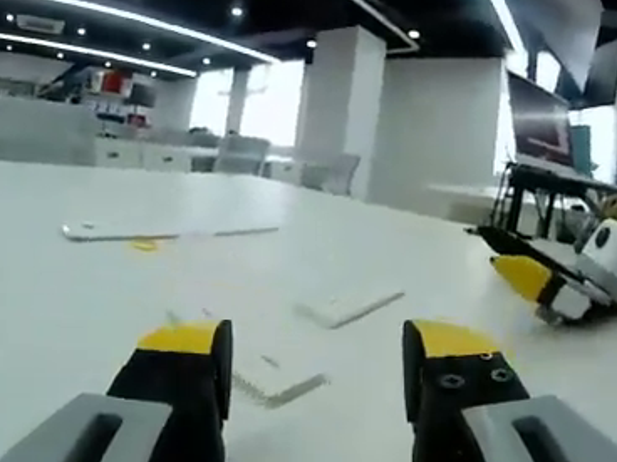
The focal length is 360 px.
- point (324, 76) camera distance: 422.3 cm
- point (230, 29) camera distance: 458.6 cm
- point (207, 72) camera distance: 560.6 cm
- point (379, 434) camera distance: 14.4 cm
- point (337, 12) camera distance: 385.1 cm
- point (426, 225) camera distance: 67.5 cm
